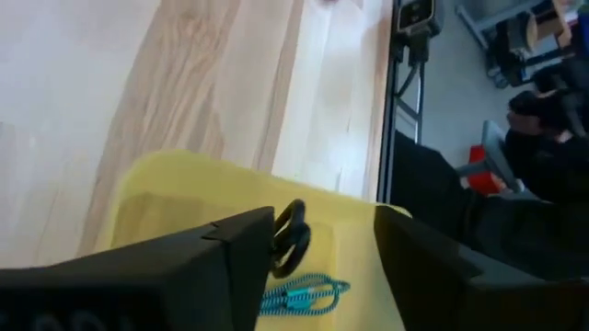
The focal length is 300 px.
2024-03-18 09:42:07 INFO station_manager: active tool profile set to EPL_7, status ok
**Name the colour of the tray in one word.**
Yellow

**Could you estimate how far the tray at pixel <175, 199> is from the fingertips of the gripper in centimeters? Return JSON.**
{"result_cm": 10.5}

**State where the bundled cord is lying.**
In the tray

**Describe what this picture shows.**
A black gripper holds a dark looped object above a yellow tray containing a teal bundled cord, on a light wooden table with a person in dark clothing and some equipment in the blurry background.

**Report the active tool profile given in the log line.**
The active tool profile is EPL_7.

